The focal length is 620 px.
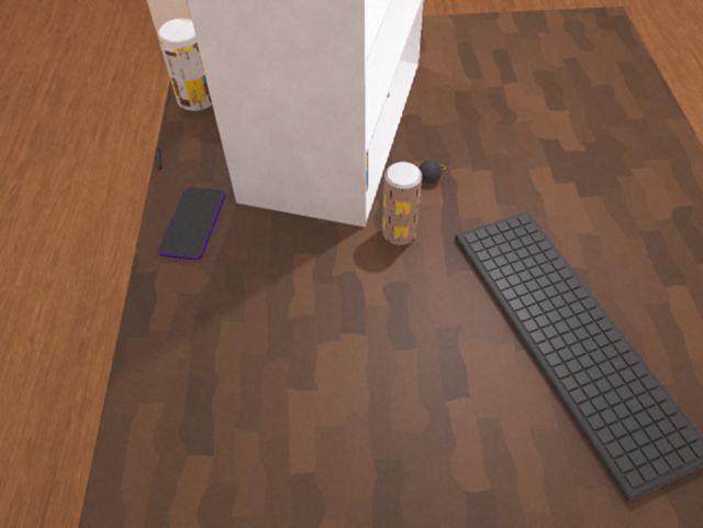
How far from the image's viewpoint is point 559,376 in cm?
81.0

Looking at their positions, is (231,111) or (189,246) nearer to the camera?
(231,111)

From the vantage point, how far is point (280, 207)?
3.316ft

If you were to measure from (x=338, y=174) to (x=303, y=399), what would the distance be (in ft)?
1.081

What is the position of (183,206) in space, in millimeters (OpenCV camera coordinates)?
(-276, -95, 1018)

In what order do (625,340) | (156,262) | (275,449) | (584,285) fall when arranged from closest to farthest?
(275,449) → (625,340) → (584,285) → (156,262)

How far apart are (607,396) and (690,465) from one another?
0.117 m

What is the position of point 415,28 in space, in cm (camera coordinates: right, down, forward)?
(12.3, -45.0, 118.1)

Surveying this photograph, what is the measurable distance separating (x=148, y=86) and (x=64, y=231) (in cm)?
84.8

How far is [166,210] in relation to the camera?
3.360ft

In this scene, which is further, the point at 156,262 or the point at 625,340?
the point at 156,262

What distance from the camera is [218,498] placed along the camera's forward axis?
74.1 centimetres

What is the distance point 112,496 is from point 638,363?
691 mm

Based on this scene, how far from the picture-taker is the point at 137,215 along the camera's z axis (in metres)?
2.280

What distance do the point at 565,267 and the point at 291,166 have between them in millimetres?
435

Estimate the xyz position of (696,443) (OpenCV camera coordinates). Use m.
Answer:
(0.421, 0.219, 0.753)

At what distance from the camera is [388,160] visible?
1086mm

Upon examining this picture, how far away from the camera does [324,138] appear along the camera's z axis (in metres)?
0.865

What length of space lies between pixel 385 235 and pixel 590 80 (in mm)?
572

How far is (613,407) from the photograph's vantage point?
2.570 feet

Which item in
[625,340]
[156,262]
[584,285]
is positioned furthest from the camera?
[156,262]

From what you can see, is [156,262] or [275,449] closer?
[275,449]

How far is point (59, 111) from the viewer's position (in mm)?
2647
